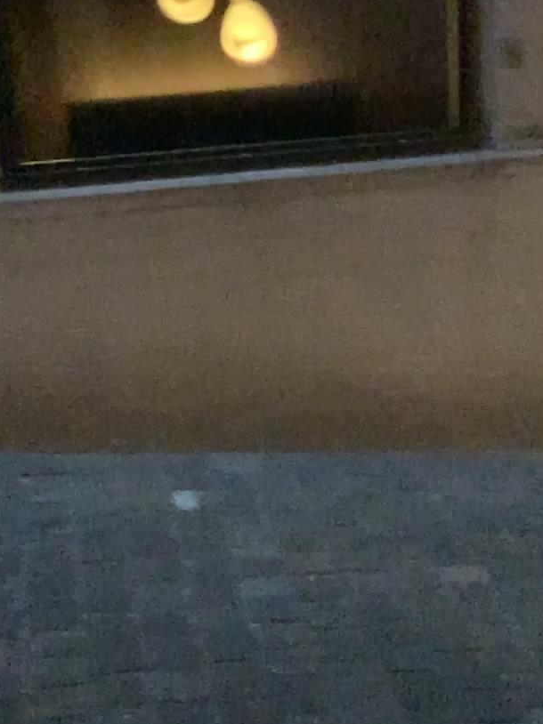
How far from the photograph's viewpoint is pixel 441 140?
11.4ft

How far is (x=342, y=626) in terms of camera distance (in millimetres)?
2831

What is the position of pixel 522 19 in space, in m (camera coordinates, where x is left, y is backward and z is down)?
(-0.62, -3.44, -0.85)

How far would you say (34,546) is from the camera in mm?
3047

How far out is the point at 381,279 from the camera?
3545mm

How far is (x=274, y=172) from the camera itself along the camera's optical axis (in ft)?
11.2

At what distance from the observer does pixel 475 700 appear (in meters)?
2.61

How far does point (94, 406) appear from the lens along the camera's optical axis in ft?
11.6

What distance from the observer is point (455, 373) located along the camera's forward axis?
366cm

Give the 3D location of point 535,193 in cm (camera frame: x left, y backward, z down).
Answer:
(-67, -354, -43)

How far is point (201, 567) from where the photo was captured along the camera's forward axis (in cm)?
303
